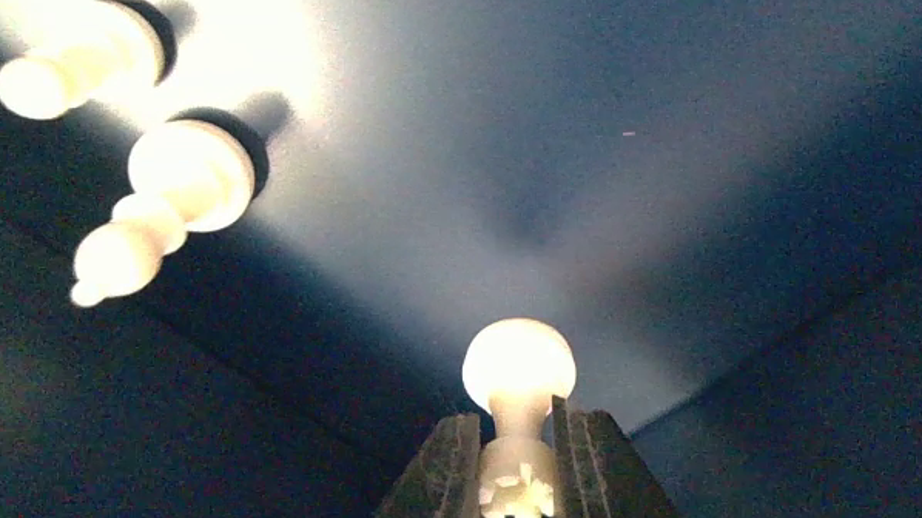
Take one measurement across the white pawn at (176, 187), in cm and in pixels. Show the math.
True span ≈ 3.1 cm
Endpoints: (74, 261), (238, 143)
Span in pixels = √((238 − 74)² + (261 − 143)²) = 202 px
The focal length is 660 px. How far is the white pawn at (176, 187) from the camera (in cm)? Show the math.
Depth = focal length × true span ÷ span in pixels = 660 × 3.1 ÷ 202 = 10.1 cm
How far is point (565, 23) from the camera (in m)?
0.104
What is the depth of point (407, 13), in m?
0.104
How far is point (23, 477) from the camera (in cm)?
9.5
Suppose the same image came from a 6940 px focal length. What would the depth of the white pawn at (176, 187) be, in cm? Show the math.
Depth = focal length × true span ÷ span in pixels = 6940 × 3.1 ÷ 202 = 106.5 cm
